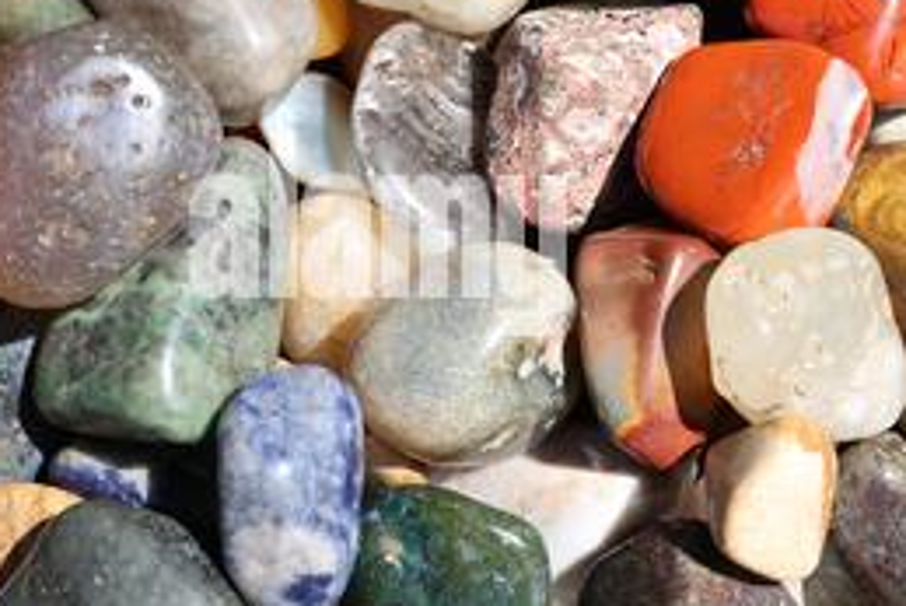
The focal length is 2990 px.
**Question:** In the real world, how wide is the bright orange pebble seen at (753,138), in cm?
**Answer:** 1.6 cm

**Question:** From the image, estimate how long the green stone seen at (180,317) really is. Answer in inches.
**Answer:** 1.0 in

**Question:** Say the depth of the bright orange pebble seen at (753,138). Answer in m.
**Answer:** 0.246 m

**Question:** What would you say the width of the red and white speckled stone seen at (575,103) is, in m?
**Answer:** 0.013 m

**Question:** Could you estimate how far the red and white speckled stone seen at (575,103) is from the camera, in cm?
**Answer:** 25.2 cm

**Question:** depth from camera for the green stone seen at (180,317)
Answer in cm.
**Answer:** 24.6 cm

